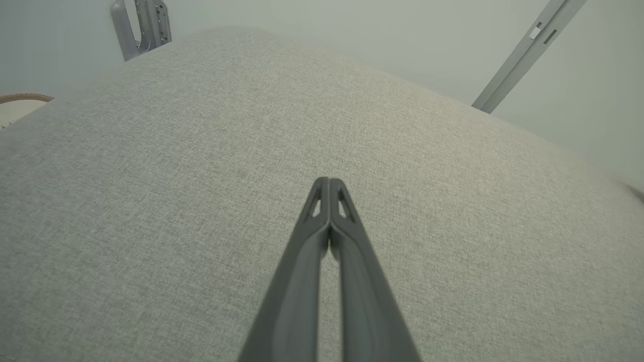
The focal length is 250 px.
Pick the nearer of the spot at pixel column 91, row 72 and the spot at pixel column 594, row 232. Pretty sure it's the spot at pixel column 594, row 232.
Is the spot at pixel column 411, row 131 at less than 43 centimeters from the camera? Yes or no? yes
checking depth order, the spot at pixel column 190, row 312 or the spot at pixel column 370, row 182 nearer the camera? The spot at pixel column 190, row 312 is in front.
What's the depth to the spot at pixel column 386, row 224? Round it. Depth: 19 centimeters.
